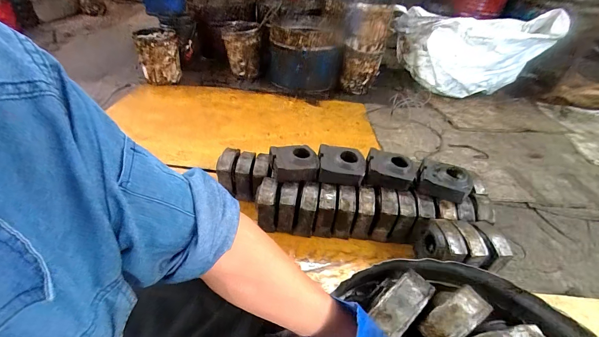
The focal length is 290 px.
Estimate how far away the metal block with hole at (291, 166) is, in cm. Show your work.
Endpoints: (272, 163), (319, 163)
True size ≈ 19.0 cm
Apparent size = 319 − 272 = 47 px
Distance from the camera = focal length × true size ÷ apparent size = 290 × 19.0 ÷ 47 = 117.2 cm
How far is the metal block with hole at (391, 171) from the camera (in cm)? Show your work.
Endpoints: (367, 166), (416, 176)
True size ≈ 20.2 cm
Apparent size = √((416 − 367)² + (176 − 166)²) = 50 px
Distance from the camera = focal length × true size ÷ apparent size = 290 × 20.2 ÷ 50 = 117.2 cm
